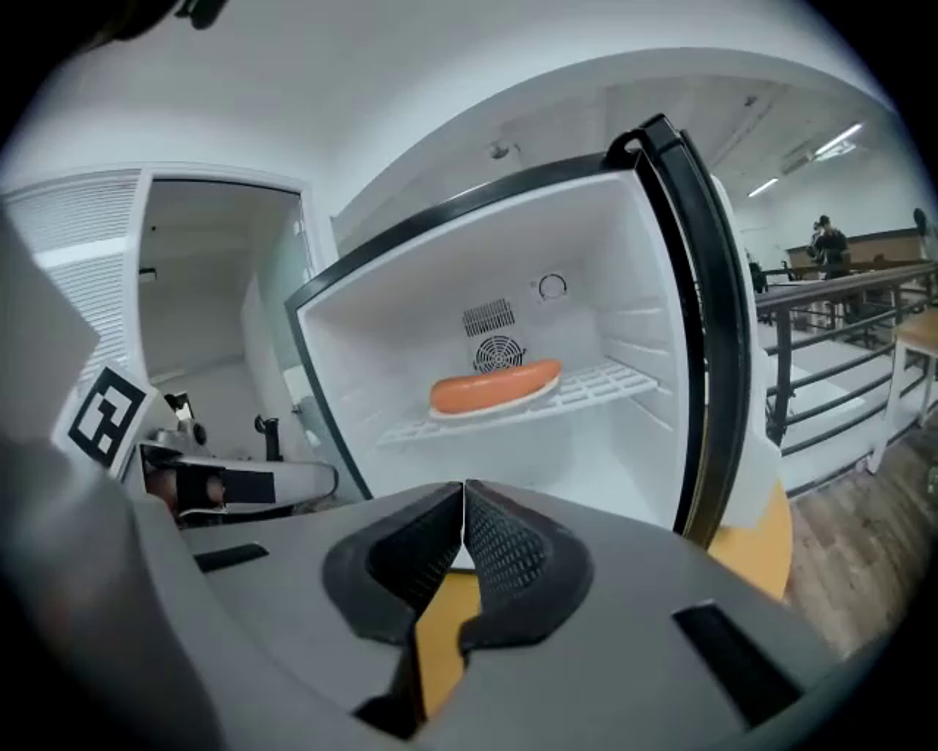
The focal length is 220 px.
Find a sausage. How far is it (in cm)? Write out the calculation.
Pixel: (466, 392)
Edge pixels: (430, 400), (557, 375)
Size in pixels = √((557 − 430)² + (400 − 375)²) = 129 px
Actual size ≈ 16.1 cm
Depth = focal length × actual size / size in pixels = 220 × 16.1 / 129 = 27.5 cm
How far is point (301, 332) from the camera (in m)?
0.231
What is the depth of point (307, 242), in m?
1.018
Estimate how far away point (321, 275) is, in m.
0.202
